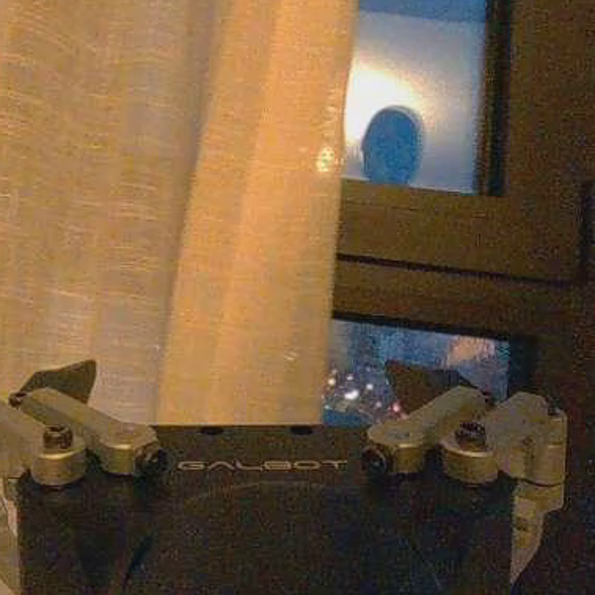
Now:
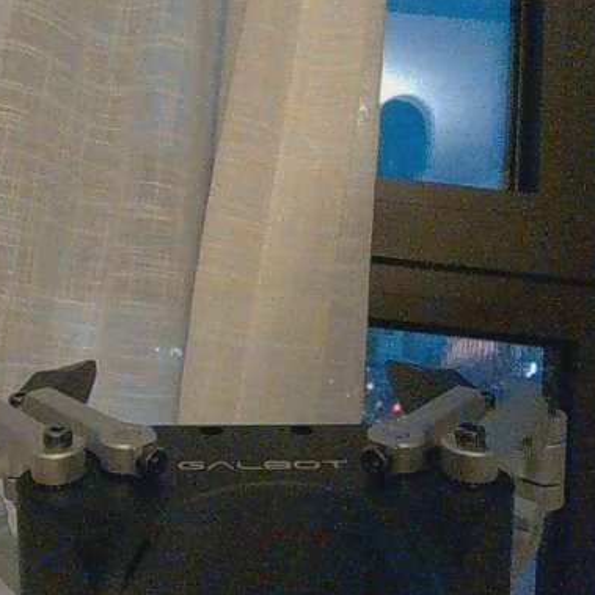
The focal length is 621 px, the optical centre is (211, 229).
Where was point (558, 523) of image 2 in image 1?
hidden
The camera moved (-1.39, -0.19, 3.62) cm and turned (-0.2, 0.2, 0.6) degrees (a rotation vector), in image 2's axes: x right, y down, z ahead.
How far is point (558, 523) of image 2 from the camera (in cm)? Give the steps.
Match in image 1: hidden, so can't triangulate
Estimated depth: about 48.8 cm
